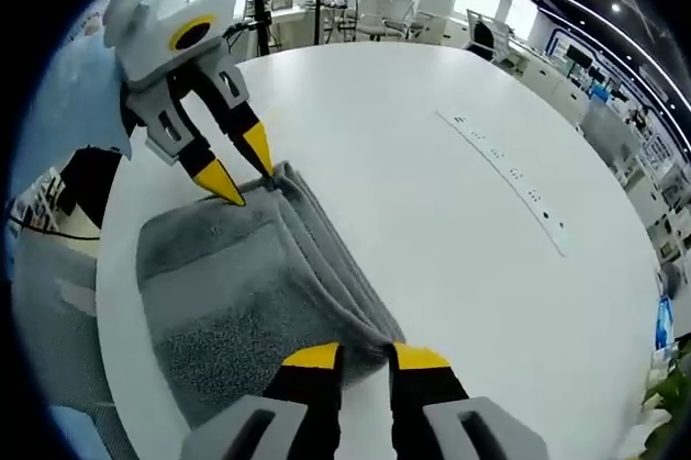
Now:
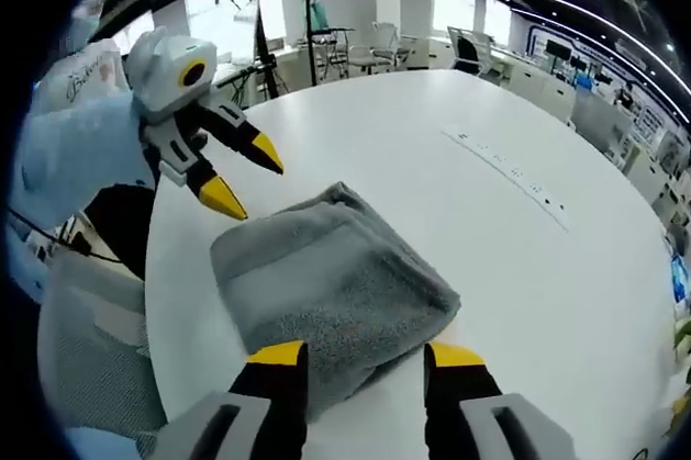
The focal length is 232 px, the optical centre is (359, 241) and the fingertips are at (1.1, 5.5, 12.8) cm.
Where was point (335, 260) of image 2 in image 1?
[246, 273]
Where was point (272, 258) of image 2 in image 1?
[188, 260]
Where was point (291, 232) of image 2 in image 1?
[210, 229]
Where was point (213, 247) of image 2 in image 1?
[139, 237]
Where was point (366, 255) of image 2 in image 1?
[280, 270]
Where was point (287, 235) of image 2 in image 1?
[205, 232]
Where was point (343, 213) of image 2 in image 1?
[273, 208]
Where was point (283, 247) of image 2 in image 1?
[200, 247]
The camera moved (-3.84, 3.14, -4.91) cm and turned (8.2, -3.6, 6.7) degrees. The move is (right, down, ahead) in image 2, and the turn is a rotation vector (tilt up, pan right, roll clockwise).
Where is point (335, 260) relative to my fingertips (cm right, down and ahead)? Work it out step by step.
Match in image 1: (246, 273)
Lens distortion: too large to triangulate
Depth ≈ 18.1 cm
Right of the camera = (x - centre x) · depth / focal length = (335 - 359) · 18.1 / 232 = -1.9 cm
Down from the camera = (y - centre y) · depth / focal length = (260 - 241) · 18.1 / 232 = 1.5 cm
Offset = (right, down, depth) - fingertips = (-1.9, 1.5, 18.1) - (1.1, 5.5, 12.8) = (-3.0, -4.0, 5.3) cm
Is that point where the fingertips would close? no
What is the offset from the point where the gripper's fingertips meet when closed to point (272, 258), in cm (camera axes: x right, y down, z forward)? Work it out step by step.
Match in image 1: (188, 260)
Lens distortion: too large to triangulate
Depth ≈ 18.4 cm
Right of the camera ≈ -7.2 cm
Down from the camera ≈ 1.5 cm
Offset = (right, down, depth) - fingertips = (-7.2, 1.5, 18.4) - (1.1, 5.5, 12.8) = (-8.3, -4.0, 5.6) cm
Is that point where the fingertips would close? no
